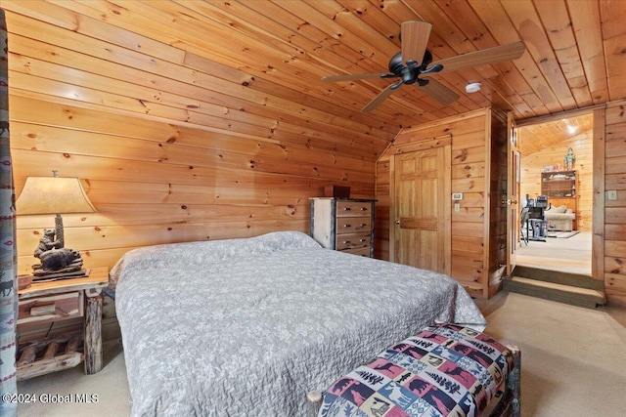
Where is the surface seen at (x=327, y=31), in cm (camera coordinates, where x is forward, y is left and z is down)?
(178, -9, -119)

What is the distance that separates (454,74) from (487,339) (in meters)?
2.14

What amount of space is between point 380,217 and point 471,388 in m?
3.51

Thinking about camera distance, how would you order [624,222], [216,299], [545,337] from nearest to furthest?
[216,299]
[545,337]
[624,222]

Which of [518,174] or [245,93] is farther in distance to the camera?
[518,174]

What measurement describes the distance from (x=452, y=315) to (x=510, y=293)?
8.09 feet

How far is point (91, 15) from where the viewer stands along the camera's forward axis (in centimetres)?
153

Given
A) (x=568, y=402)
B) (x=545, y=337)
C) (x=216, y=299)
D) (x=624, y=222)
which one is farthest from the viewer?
(x=624, y=222)

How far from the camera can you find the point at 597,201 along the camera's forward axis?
3.12 m

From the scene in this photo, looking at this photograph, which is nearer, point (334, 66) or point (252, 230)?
point (334, 66)

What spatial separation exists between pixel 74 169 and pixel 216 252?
122 centimetres

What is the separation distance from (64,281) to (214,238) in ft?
3.94

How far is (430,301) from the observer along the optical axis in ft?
4.90

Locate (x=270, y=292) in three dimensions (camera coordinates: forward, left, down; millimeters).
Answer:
(1430, 229, 452)

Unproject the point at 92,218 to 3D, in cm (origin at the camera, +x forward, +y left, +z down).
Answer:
(213, 177, 8)

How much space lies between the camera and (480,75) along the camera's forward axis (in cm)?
240

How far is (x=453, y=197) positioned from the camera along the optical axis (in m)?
3.50

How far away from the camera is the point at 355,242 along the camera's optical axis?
11.0 ft

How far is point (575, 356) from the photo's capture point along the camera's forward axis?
6.72 feet

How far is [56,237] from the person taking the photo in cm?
185

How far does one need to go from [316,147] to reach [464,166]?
191 centimetres

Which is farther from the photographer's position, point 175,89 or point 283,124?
point 283,124

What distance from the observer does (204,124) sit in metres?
2.55
